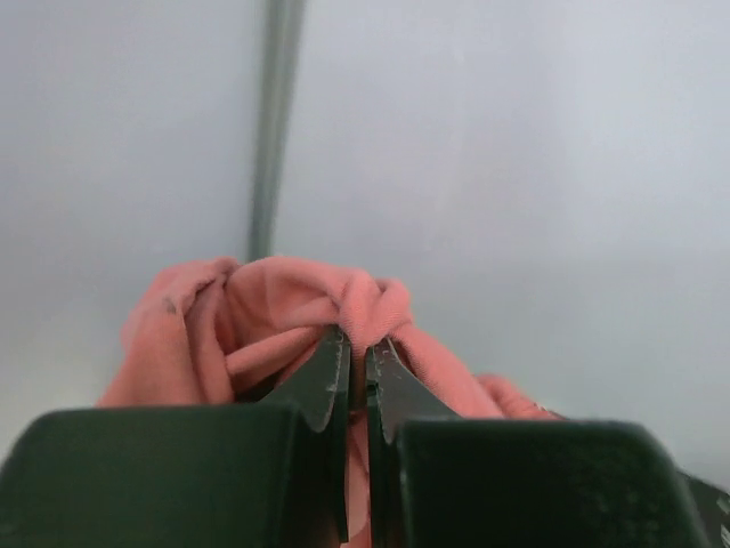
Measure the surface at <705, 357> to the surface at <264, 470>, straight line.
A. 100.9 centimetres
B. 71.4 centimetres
B. 71.4 centimetres
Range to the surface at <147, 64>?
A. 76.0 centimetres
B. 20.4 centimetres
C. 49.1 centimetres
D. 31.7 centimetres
D. 31.7 centimetres
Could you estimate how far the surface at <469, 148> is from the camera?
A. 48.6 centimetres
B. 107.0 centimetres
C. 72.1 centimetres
A. 48.6 centimetres
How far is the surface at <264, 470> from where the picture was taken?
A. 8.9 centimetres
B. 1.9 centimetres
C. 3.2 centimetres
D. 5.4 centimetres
C. 3.2 centimetres
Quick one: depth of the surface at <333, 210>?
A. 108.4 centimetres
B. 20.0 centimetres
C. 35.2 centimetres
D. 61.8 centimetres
D. 61.8 centimetres
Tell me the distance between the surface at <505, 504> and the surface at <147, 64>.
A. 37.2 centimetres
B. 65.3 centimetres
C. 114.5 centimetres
A. 37.2 centimetres
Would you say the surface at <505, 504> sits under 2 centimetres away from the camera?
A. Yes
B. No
B. No
